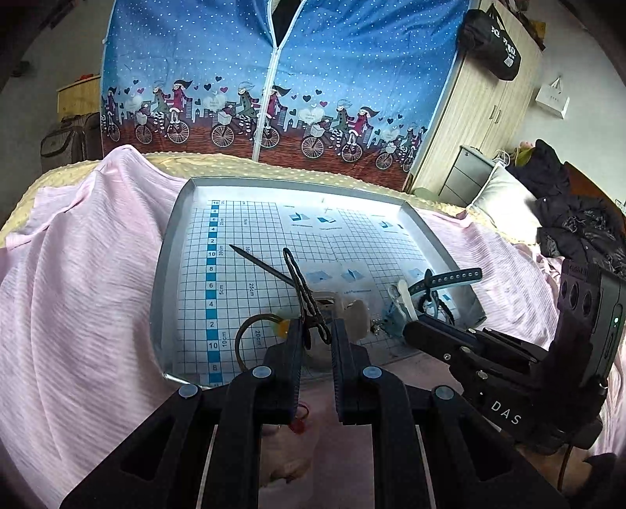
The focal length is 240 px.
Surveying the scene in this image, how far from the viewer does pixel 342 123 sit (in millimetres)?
832

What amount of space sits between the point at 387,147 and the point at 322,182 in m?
0.725

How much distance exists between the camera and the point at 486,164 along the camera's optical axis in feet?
2.934

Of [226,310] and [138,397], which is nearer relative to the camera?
[138,397]

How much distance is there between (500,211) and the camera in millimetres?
691

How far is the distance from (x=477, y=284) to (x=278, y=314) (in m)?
0.311

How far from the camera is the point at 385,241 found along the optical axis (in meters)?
0.333

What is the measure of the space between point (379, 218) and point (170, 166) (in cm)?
35.5

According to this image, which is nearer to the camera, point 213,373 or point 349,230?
point 213,373

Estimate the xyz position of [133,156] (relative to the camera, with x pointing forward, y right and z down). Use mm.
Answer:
(236, -248, -147)

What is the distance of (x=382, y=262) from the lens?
0.300 meters

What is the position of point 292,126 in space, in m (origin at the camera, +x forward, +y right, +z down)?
(0.814, -0.082, -0.528)

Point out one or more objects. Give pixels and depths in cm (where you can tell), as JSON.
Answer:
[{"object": "dark chain", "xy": [299, 282]}, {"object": "grid sheet", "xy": [250, 313], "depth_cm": 20.1}, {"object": "dark stick", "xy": [258, 262], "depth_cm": 23.7}]

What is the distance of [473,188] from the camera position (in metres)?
0.997

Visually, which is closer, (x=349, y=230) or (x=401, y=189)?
(x=349, y=230)

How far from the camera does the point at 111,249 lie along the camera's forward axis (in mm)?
178

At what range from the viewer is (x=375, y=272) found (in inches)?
11.18

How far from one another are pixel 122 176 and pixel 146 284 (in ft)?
0.537
